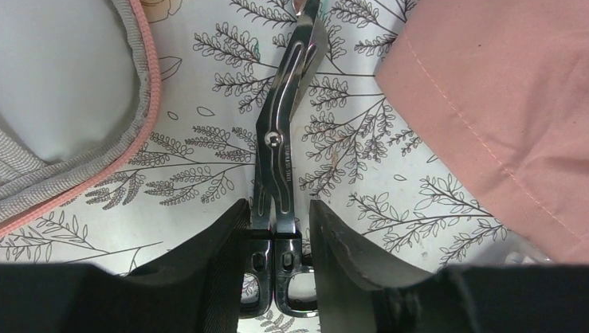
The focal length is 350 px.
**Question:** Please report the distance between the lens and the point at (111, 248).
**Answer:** Maybe 0.155m.

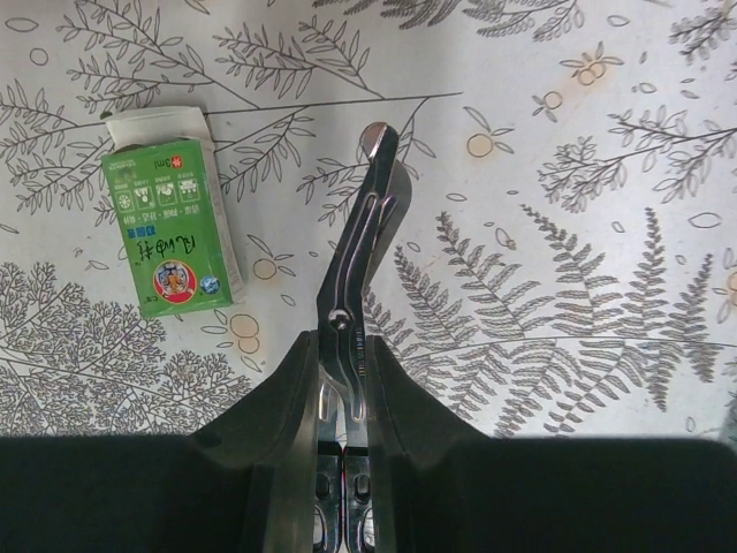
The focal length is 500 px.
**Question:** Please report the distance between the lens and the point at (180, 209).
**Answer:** Maybe 0.159m.

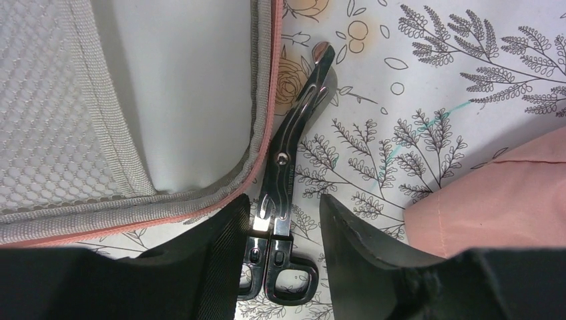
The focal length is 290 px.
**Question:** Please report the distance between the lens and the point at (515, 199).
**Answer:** Maybe 0.131m.

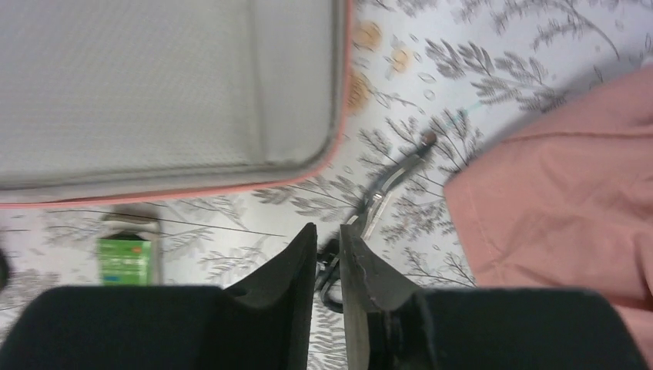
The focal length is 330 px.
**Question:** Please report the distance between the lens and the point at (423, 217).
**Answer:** Maybe 0.240m.

